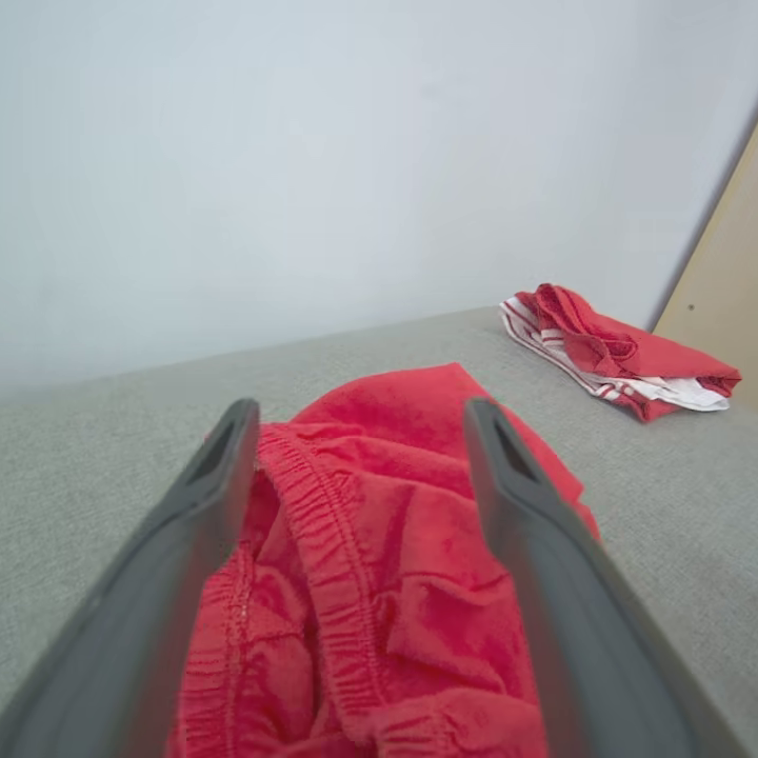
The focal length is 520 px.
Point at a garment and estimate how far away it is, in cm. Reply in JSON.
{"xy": [633, 366], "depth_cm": 40.6}
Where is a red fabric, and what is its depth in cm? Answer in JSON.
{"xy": [357, 659], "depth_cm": 13.4}
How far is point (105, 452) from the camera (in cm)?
25.4
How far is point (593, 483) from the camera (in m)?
0.304
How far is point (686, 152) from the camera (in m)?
0.816
